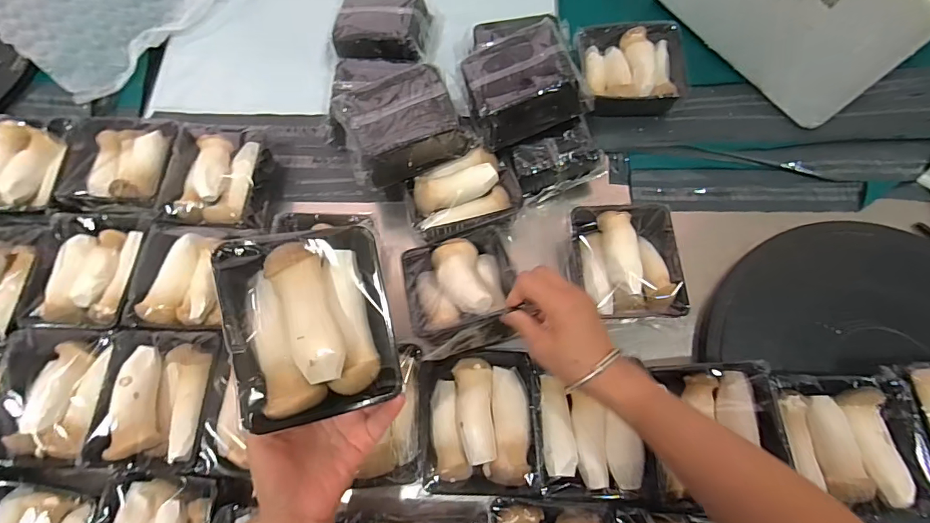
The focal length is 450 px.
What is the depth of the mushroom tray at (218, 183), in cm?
59.1
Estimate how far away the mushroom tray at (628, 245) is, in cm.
53.7
